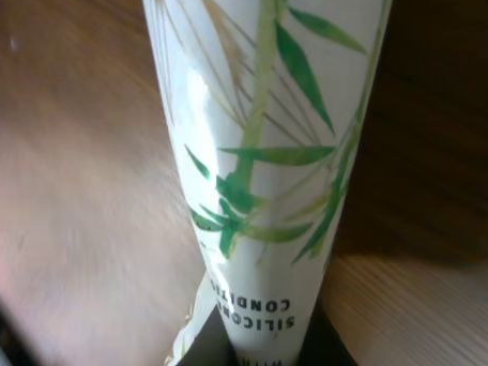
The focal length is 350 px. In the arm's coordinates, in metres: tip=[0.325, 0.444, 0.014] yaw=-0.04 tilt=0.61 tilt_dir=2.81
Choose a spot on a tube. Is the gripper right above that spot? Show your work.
Tube: at (267, 52)
Going straight down, the gripper lands at: (306, 272)
Error right in the image ≈ 0.016 m (measured parallel to the ground, though from here the point appears left of the landing spot)
Error up in the image ≈ 0.063 m
Image right, in the arm's axes = (cos(yaw), sin(yaw)) = (cos(-0.04), sin(-0.04)) = (0.999, -0.040)
Image up, in the arm's axes = (-sin(yaw), cos(yaw)) = (0.040, 0.999)
Move = error right × image right + error up × image up = 0.016 × (0.999, -0.040) + 0.063 × (0.040, 0.999) = (0.019, 0.062) m
New position = tip + move = (0.325, 0.444) + (0.019, 0.062) = (0.344, 0.506) m
Distance to move = √(0.019² + 0.062²) = 0.065 m
Lined up (within 0.02 m)? 0.065 ≥ 0.02, so no
